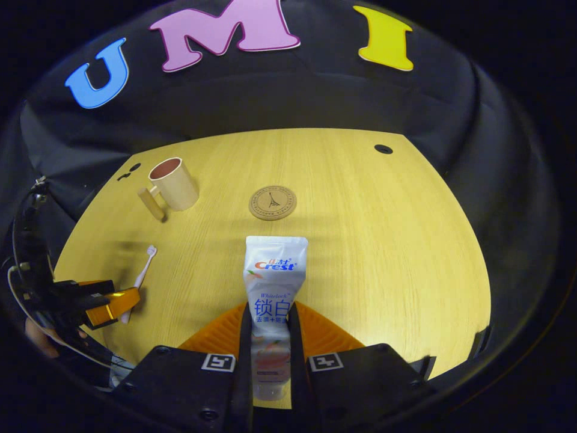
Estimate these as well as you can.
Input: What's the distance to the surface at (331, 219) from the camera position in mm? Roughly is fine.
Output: 339 millimeters.
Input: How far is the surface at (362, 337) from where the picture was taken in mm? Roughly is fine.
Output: 197 millimeters.
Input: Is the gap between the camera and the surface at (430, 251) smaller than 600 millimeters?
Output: Yes.
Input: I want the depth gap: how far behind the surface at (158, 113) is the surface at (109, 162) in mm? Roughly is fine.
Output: 122 millimeters.
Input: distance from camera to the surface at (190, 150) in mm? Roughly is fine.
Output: 572 millimeters.
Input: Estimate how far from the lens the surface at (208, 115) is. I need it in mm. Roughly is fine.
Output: 507 millimeters.
